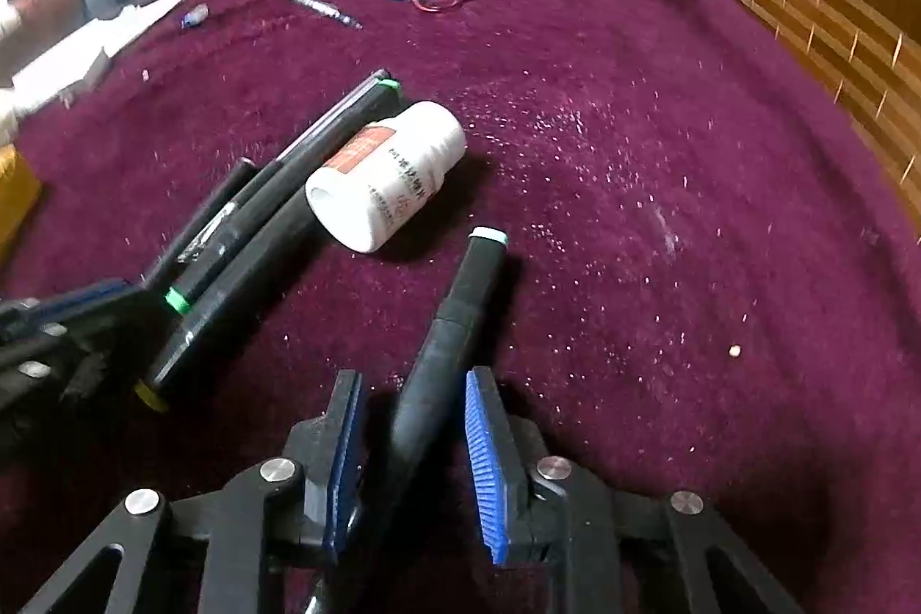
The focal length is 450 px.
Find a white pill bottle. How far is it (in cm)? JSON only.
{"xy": [394, 166], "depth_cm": 14.5}
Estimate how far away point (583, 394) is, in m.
0.120
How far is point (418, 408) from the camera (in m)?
0.114
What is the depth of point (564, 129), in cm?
18.6
